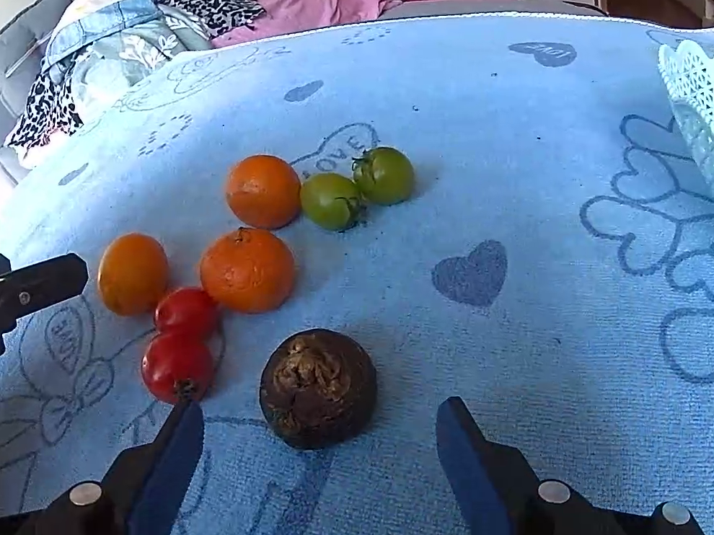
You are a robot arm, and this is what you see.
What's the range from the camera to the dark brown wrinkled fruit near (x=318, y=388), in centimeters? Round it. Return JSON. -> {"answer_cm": 13}
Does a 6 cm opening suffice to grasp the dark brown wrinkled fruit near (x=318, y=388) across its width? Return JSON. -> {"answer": true}
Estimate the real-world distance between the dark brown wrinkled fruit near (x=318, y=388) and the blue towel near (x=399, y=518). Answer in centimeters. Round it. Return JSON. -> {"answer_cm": 5}
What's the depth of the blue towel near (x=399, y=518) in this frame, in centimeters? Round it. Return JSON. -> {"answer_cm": 12}
